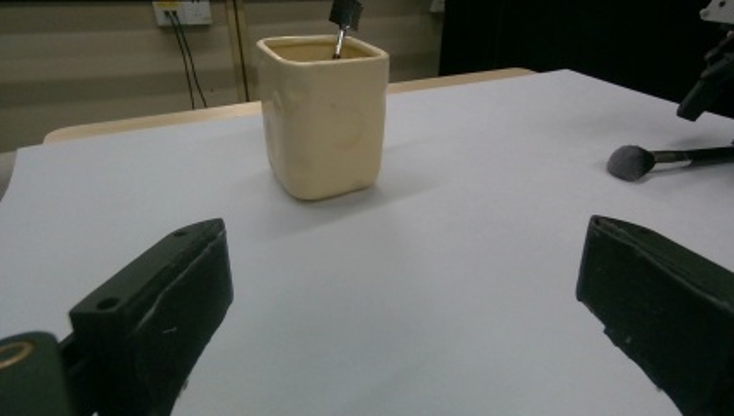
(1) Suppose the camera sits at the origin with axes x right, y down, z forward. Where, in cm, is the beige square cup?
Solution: [-3.0, -7.6, 24.9]
